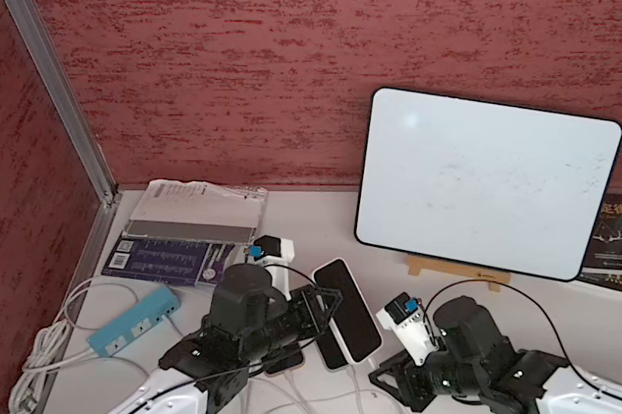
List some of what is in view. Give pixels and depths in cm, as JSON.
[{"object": "phone in salmon pink case", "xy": [282, 361], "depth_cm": 95.8}, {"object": "white coiled cord bundle", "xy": [20, 401], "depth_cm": 91.8}, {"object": "white board with black frame", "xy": [523, 190], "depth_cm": 96.9}, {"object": "wooden board stand", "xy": [415, 265], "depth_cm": 107.3}, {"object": "black book", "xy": [615, 254], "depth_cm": 109.1}, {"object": "teal power strip", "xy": [106, 341], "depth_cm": 95.1}]
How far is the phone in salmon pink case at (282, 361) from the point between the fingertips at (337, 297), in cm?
20.8
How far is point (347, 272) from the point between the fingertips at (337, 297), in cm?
4.6
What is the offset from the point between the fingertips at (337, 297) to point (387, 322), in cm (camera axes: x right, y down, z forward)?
6.9, 2.7, -6.1
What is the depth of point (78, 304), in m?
1.058
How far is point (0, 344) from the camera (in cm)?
90.6
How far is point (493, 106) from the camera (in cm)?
93.3
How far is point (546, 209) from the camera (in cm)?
96.5
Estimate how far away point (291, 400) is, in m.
0.927
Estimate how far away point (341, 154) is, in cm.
120.2
